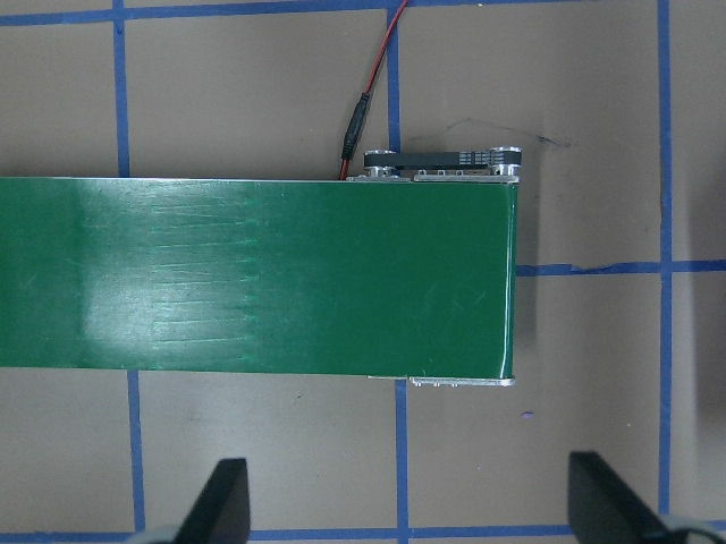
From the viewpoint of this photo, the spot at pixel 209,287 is 41 centimetres away.
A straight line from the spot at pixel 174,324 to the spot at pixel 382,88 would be 27 centimetres long.
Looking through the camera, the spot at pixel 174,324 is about 41 centimetres away.
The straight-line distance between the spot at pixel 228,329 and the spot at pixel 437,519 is 26 centimetres.
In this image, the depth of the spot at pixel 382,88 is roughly 46 centimetres.
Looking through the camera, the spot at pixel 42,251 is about 41 centimetres away.
